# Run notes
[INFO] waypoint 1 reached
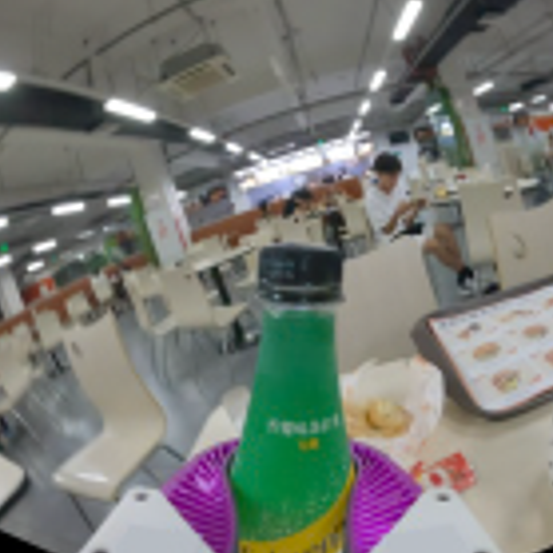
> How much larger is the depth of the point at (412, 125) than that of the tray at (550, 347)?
644 centimetres
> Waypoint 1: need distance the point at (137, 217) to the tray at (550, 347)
762 centimetres
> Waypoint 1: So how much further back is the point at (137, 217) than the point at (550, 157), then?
232 centimetres
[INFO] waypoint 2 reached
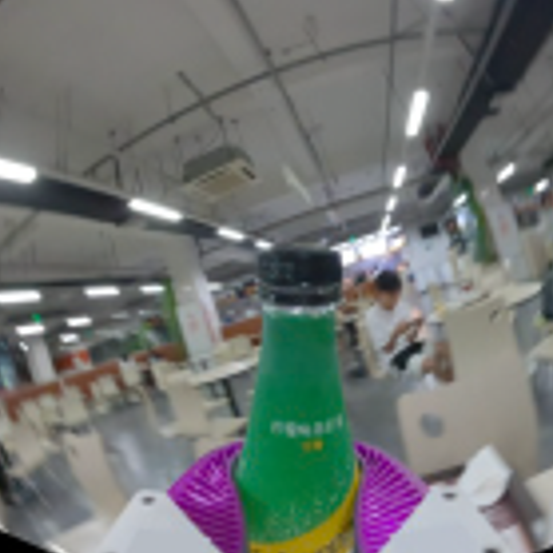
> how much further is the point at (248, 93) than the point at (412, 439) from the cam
295 centimetres
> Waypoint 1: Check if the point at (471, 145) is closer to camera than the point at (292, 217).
no
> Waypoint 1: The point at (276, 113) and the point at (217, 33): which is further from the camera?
the point at (276, 113)
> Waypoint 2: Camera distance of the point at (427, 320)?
219 centimetres
